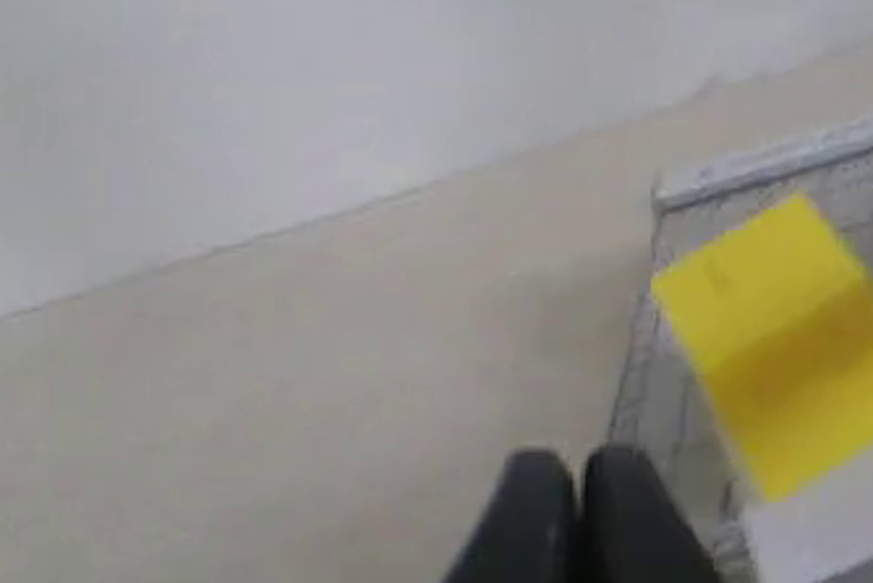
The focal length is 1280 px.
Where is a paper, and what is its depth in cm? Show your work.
Position in the image: (777, 317)
Edge pixels: (734, 232), (848, 459)
Size in the image = sqrt((848 - 734)^2 + (459 - 232)^2) = 254 px
Real size: about 8.4 cm
Distance = focal length * real size / size in the image = 1280 * 8.4 / 254 = 42.3 cm
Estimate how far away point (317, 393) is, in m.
0.698
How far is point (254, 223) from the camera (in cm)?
87.8
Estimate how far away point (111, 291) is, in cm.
94.8
